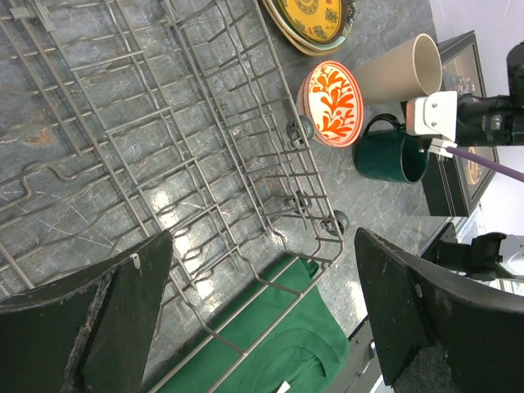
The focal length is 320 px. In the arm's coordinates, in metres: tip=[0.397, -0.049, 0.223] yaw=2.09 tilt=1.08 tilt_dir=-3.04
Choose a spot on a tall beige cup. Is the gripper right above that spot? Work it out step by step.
Tall beige cup: pixel (404, 74)
Going straight down, the gripper lands at: (138, 226)
Offset right in the picture ≈ 0.317 m
Offset up in the picture ≈ 0.201 m
Picture right, in the arm's axes = (cos(yaw), sin(yaw)) = (cos(2.09), sin(2.09)) = (-0.496, 0.868)
Picture up, in the arm's axes = (-sin(yaw), cos(yaw)) = (-0.868, -0.496)
Move = offset right · picture right + offset up · picture up = 0.317 · (-0.496, 0.868) + 0.201 · (-0.868, -0.496) = (-0.332, 0.175) m
Target = tip + move = (0.397, -0.049) + (-0.332, 0.175) = (0.065, 0.126) m
Distance to move = √((-0.332)² + 0.175²) = 0.375 m
Lined up (within 0.02 m)? 0.375 ≥ 0.02, so no
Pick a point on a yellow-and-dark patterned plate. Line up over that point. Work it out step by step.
Yellow-and-dark patterned plate: pixel (319, 20)
Going straight down, the gripper lands at: (138, 226)
Offset right in the picture ≈ 0.239 m
Offset up in the picture ≈ 0.292 m
Picture right, in the arm's axes = (cos(yaw), sin(yaw)) = (cos(2.09), sin(2.09)) = (-0.496, 0.868)
Picture up, in the arm's axes = (-sin(yaw), cos(yaw)) = (-0.868, -0.496)
Move = offset right · picture right + offset up · picture up = 0.239 · (-0.496, 0.868) + 0.292 · (-0.868, -0.496) = (-0.372, 0.063) m
Target = tip + move = (0.397, -0.049) + (-0.372, 0.063) = (0.025, 0.014) m
Distance to move = √((-0.372)² + 0.063²) = 0.377 m
Lined up before moving (within 0.02 m)? 0.377 ≥ 0.02, so no
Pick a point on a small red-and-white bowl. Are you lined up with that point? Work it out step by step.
Small red-and-white bowl: pixel (330, 98)
Going straight down, the gripper lands at: (138, 226)
Offset right in the picture ≈ 0.265 m
Offset up in the picture ≈ 0.183 m
Picture right, in the arm's axes = (cos(yaw), sin(yaw)) = (cos(2.09), sin(2.09)) = (-0.496, 0.868)
Picture up, in the arm's axes = (-sin(yaw), cos(yaw)) = (-0.868, -0.496)
Move = offset right · picture right + offset up · picture up = 0.265 · (-0.496, 0.868) + 0.183 · (-0.868, -0.496) = (-0.290, 0.139) m
Target = tip + move = (0.397, -0.049) + (-0.290, 0.139) = (0.107, 0.090) m
Distance to move = √((-0.290)² + 0.139²) = 0.322 m
Lined up (within 0.02 m)? 0.322 ≥ 0.02, so no
